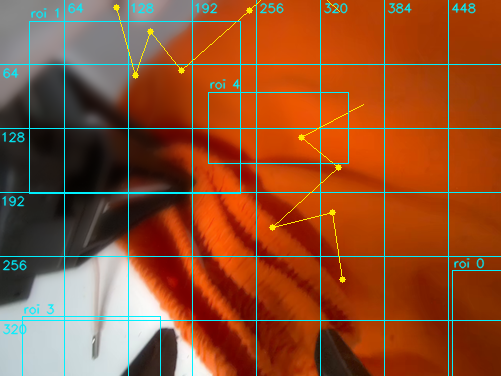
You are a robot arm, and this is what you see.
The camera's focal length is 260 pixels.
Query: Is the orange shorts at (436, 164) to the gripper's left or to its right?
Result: Right, as far as I can tell.
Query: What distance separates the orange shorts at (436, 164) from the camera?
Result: Roughly 14.3 centimetres from the viewpoint.
